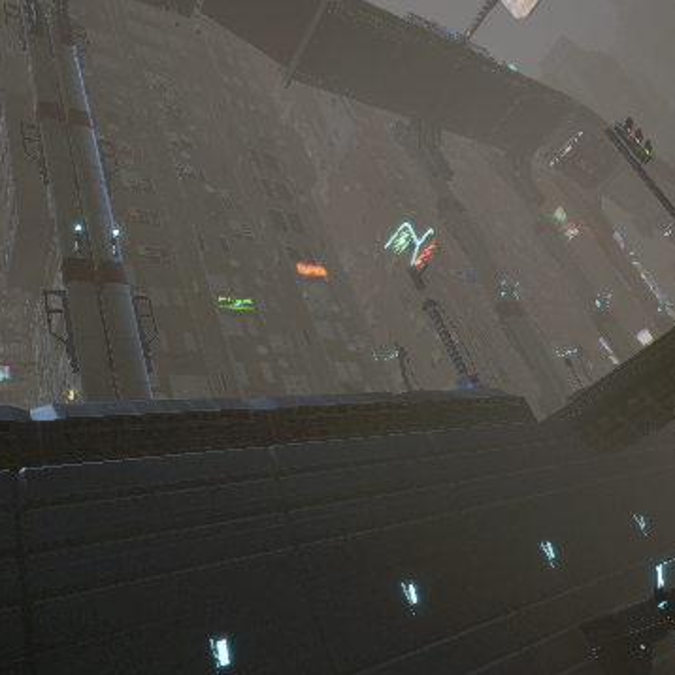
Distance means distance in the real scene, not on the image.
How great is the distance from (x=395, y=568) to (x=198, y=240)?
79.3 ft

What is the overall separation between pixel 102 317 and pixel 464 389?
45.9ft

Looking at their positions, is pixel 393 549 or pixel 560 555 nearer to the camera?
pixel 393 549

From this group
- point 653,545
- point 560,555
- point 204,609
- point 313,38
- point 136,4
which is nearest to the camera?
point 204,609

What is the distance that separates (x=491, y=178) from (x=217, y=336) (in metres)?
45.4

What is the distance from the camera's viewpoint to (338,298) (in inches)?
1494

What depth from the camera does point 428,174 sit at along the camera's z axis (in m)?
42.3

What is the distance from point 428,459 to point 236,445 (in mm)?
6351

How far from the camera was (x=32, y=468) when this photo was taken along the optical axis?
1307 cm

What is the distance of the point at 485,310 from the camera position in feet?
160

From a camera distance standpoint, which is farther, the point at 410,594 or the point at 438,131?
the point at 438,131

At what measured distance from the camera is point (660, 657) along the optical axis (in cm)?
1895

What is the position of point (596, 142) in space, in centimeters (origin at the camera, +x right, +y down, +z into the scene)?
(2173, -1626, 5038)

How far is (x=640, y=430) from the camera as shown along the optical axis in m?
22.7

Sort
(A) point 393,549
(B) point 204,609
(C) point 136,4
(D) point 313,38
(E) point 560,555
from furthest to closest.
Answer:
1. (C) point 136,4
2. (D) point 313,38
3. (E) point 560,555
4. (A) point 393,549
5. (B) point 204,609

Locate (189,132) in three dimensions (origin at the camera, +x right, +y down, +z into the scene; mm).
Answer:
(-9696, -13450, 40695)

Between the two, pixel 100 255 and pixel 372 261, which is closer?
pixel 100 255

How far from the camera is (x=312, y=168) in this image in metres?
48.8

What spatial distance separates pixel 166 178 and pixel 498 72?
24.7 metres

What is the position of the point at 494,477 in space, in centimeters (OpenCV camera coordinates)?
(535, 476, 2007)

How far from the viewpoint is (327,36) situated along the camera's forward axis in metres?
36.6

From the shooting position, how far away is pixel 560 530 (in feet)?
67.1

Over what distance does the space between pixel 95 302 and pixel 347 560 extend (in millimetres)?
13022
